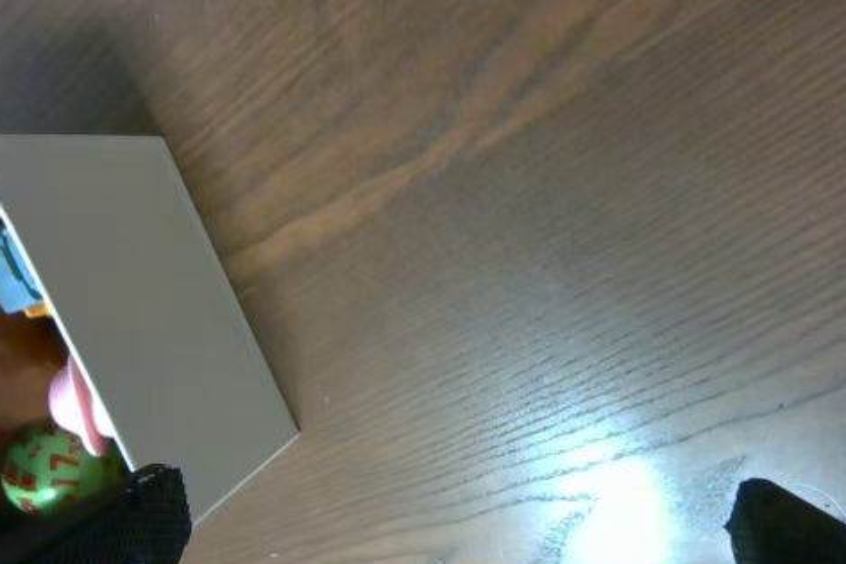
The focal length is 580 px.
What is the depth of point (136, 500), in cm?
8.3
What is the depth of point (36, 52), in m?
0.33
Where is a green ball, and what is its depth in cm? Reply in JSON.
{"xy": [52, 475], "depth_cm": 32.6}
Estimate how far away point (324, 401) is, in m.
0.33
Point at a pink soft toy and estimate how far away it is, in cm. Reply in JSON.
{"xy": [79, 414], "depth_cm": 31.0}
